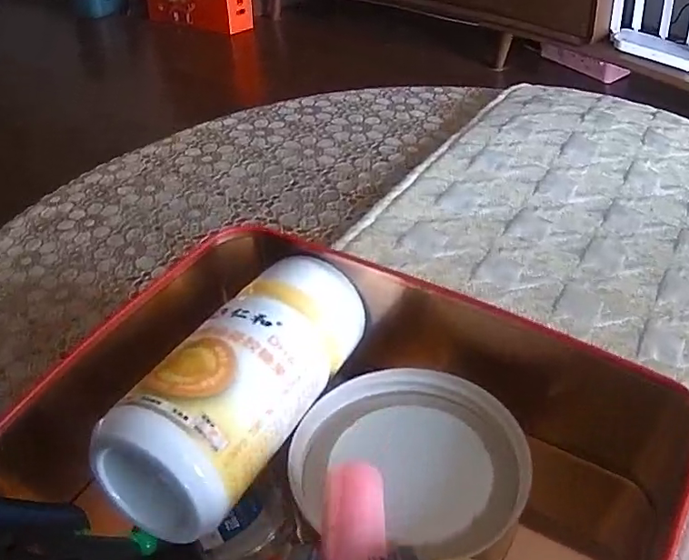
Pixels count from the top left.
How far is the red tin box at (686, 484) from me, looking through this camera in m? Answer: 0.157m
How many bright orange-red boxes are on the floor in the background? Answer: There is one bright orange-red box on the floor.
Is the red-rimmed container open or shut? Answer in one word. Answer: Open
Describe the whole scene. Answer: A red-rimmed metal container in the foreground holds a white and yellow bottle lying at an angle, a round pale-lidded jar and a few other items. Behind it is a round surface with a flower-patterned cover, partly covered by a quilted pale cloth. The background shows a dark floor, wooden furniture and an orange-red box.
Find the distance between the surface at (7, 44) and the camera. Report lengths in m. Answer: 2.477m
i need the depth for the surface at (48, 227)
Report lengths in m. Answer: 0.388m
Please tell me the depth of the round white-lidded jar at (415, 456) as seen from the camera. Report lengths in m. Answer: 0.208m
